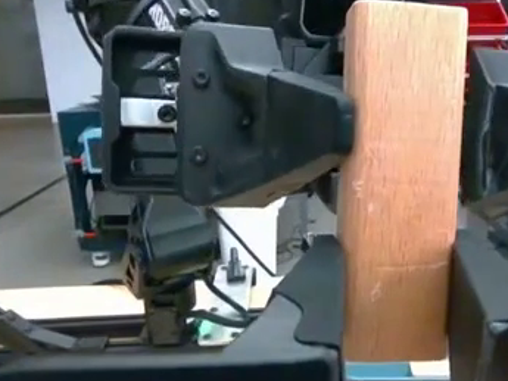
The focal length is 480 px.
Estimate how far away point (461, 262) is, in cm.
8.8
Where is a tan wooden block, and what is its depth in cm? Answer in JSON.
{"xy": [401, 174], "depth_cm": 9.7}
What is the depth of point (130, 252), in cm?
47.8
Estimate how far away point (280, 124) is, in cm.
11.5
